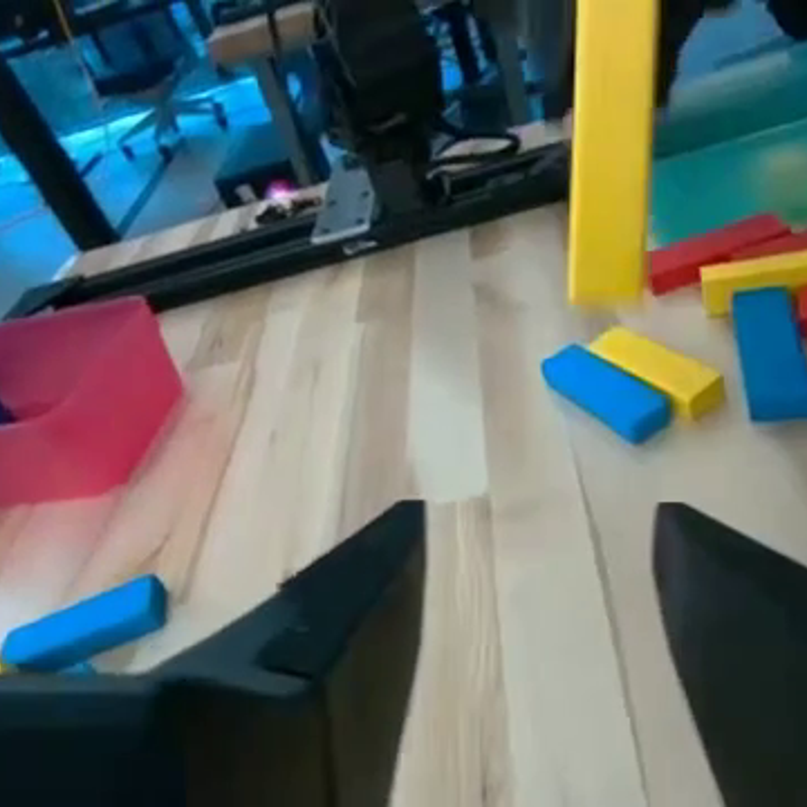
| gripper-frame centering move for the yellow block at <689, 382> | 0.09 m right; 0.05 m down |
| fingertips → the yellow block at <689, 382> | 0.27 m |
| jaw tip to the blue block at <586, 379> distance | 0.28 m |
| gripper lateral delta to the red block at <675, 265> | 0.11 m right |
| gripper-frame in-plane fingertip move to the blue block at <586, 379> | 0.04 m right; 0.06 m down |
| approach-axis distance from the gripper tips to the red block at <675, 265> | 0.34 m |
